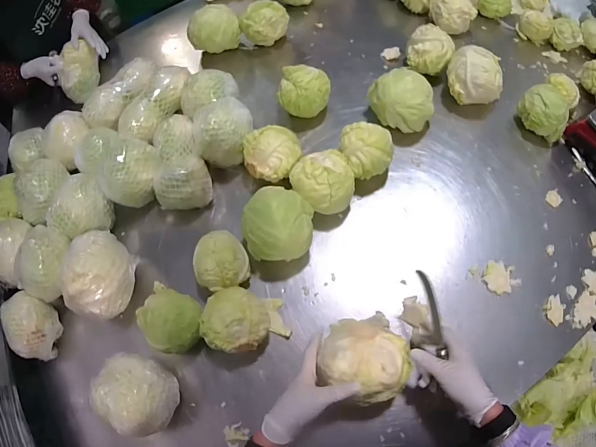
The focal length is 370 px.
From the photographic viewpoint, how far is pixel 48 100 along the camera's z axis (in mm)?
873

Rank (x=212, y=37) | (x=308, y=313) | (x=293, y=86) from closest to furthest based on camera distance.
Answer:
(x=308, y=313), (x=293, y=86), (x=212, y=37)

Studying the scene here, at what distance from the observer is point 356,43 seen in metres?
0.806

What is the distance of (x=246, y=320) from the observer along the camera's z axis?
0.500 m

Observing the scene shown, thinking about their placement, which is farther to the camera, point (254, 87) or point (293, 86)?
point (254, 87)

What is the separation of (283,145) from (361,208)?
17.3 centimetres

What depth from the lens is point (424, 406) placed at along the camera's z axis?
498mm

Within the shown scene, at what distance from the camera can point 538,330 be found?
0.513m

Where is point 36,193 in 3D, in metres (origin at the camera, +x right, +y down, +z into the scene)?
(-0.524, -0.059, 0.608)

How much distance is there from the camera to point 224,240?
1.845 ft

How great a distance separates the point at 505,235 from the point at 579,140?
0.305m

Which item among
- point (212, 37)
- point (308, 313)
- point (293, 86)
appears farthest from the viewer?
point (212, 37)

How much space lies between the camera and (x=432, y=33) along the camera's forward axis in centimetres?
66.8

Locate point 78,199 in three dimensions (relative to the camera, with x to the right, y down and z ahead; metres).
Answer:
(-0.396, -0.043, 0.587)

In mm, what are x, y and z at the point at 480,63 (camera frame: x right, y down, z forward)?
(344, -311, 606)

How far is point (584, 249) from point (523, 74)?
46.8cm

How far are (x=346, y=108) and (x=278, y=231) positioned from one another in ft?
1.124

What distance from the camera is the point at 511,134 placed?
0.664m

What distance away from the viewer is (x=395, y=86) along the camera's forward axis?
23.92 inches

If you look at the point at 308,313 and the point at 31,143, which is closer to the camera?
the point at 308,313

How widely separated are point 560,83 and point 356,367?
0.713m

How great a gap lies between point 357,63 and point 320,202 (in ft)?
1.287
